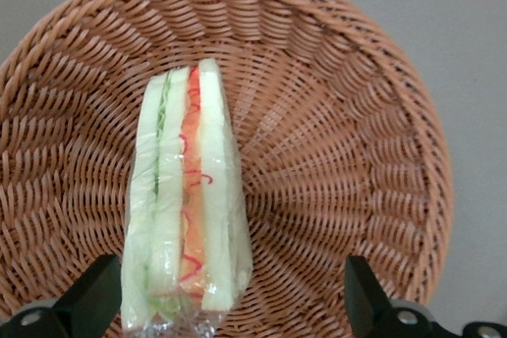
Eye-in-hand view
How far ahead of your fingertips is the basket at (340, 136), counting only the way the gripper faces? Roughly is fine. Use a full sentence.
In the pointing direction, the distance still to close between the jaws and the basket at (340, 136) is 0.11 metres.
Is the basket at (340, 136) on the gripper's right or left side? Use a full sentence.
To center on the basket at (340, 136), the arm must translate right.
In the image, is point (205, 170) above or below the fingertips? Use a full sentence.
In the image, point (205, 170) is above the fingertips.
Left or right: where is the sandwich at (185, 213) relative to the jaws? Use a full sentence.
With the gripper as reference, the sandwich at (185, 213) sits to the left.
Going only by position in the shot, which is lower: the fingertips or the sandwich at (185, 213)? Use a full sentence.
In the shot, the fingertips appear lower than the sandwich at (185, 213).
